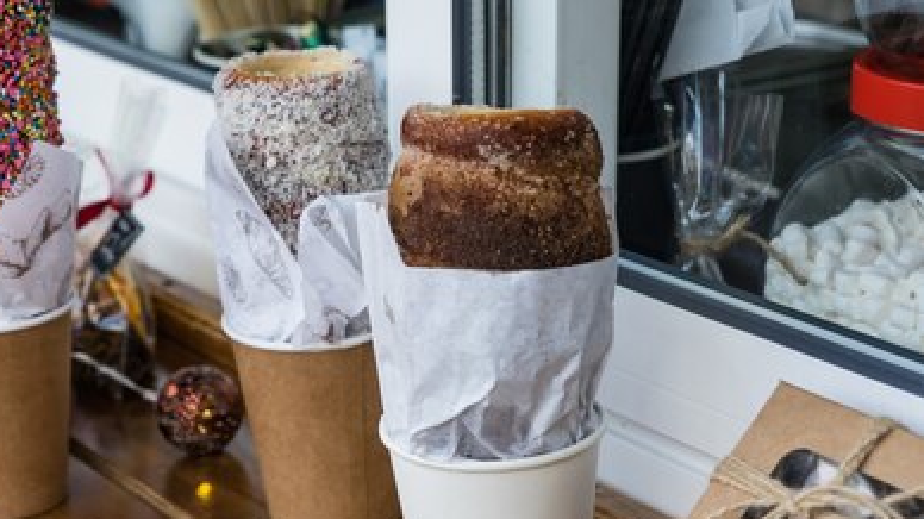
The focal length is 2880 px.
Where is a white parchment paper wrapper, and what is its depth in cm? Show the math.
Position in the image: (484, 351)
Edge pixels: (370, 305), (596, 391)
Span in the image = √((596 - 370)² + (391 - 305)²) = 242 px
Actual span ≈ 8.9 cm
Distance from the camera = focal length × actual span / span in the image = 2880 × 8.9 / 242 = 105.9 cm
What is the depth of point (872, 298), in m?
1.15
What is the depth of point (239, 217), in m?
1.19
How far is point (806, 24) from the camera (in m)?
1.19
